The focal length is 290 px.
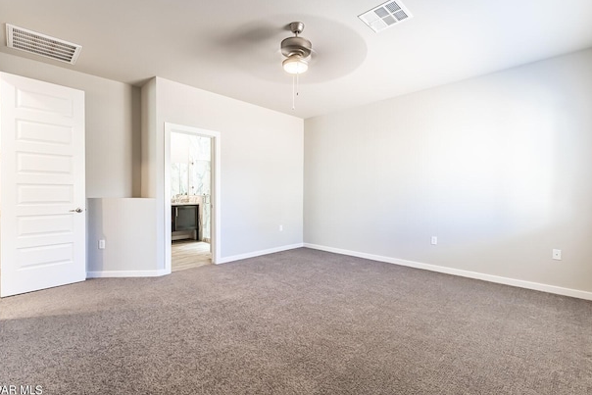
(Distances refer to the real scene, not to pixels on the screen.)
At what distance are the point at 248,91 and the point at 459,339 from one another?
13.3 ft

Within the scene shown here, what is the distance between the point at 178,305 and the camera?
291 cm

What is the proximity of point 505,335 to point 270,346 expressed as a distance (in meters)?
1.91

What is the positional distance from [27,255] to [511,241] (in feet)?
18.9

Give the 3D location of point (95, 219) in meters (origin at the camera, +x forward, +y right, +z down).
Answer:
(3.78, -2.66, 0.28)

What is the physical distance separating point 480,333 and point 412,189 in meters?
2.52

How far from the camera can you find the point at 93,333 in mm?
2285

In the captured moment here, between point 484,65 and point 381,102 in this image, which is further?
point 381,102

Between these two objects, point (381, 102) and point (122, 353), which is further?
point (381, 102)

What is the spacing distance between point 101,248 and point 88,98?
78.8 inches

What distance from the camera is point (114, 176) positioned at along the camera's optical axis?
13.3 ft

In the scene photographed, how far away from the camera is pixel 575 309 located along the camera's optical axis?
2.97 meters

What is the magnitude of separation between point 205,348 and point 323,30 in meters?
2.93

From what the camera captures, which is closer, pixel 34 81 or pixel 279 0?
pixel 279 0

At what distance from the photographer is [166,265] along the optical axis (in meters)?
4.02

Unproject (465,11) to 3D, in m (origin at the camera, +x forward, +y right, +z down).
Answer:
(2.53, 1.44, -1.59)

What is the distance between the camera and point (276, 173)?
5.62 metres

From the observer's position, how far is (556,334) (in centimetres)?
243

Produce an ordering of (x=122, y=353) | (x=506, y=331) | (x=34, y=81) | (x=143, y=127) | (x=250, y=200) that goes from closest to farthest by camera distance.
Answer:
(x=122, y=353) → (x=506, y=331) → (x=34, y=81) → (x=143, y=127) → (x=250, y=200)

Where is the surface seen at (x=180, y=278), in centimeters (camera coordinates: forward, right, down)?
(381, -153, 108)

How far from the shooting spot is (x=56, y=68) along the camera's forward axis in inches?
140

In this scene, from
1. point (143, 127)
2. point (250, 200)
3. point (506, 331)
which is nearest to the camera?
point (506, 331)

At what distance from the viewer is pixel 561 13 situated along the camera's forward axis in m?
2.60
